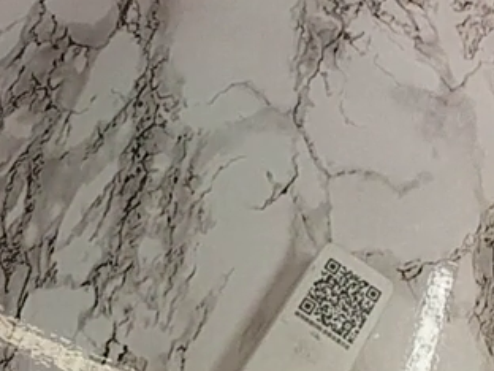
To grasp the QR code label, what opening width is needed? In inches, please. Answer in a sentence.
The breadth of the QR code label is about 1.0 in.
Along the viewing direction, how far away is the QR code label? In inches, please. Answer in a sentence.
The z-distance from the camera to the QR code label is 8.0 in.
